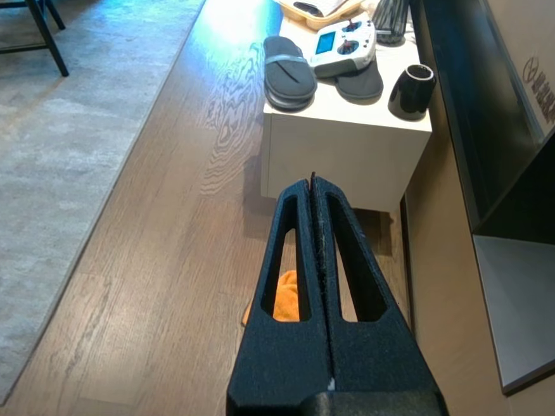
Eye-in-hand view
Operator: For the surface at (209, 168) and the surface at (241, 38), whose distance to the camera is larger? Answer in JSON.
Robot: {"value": "surface at (241, 38)"}
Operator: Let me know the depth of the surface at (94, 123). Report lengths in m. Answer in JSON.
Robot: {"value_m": 1.428}
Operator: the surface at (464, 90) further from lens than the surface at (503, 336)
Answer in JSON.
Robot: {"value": true}
